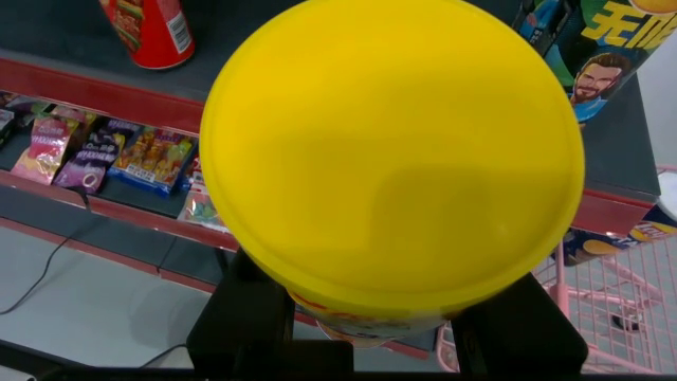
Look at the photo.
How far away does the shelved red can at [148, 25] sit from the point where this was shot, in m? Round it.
about 0.30 m
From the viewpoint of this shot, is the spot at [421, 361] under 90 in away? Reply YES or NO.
YES
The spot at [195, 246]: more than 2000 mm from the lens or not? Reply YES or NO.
NO
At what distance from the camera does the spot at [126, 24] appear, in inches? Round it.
about 12 in
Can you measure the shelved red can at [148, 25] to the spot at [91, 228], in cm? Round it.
about 114 cm
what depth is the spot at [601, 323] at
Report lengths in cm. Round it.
about 108 cm
